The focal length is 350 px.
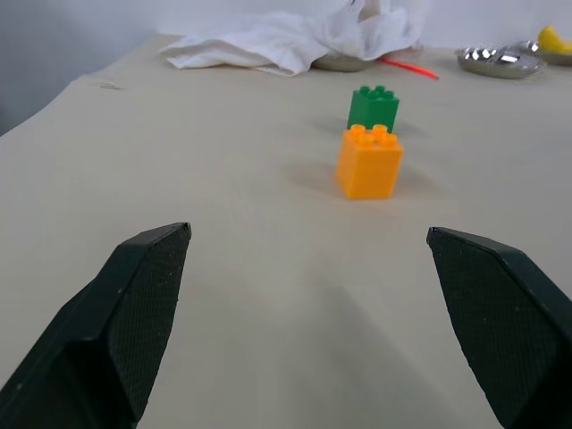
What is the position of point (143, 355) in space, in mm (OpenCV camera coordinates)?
(-28, 27, 69)

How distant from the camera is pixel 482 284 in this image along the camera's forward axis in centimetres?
7.7

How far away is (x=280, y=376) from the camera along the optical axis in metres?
0.130

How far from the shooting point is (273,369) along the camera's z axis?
0.432 feet

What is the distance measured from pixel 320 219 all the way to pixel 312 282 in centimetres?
5.7

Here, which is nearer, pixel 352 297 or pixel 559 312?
pixel 559 312

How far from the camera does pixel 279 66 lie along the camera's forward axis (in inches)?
20.68

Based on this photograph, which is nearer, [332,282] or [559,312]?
[559,312]

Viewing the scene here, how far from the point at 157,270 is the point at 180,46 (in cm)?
53.5

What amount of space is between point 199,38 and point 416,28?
35.5cm

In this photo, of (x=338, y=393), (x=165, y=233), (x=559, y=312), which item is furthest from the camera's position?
(x=338, y=393)

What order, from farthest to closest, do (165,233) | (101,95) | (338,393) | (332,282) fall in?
(101,95) > (332,282) > (338,393) > (165,233)

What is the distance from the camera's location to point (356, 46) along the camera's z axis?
1.762 ft

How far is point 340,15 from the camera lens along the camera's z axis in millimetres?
590

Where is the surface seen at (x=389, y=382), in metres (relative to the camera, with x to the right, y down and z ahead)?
(0.038, 0.062, 0.129)

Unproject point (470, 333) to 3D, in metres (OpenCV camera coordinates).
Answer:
(0.042, 0.027, 0.080)

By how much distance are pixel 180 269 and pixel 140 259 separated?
0.028 metres

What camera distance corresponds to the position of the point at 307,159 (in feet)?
0.964

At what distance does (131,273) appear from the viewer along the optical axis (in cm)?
6.6

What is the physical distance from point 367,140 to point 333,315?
0.115m

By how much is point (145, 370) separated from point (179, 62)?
1.763 ft

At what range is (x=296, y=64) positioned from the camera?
0.526 metres

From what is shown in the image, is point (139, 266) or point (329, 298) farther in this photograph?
point (329, 298)
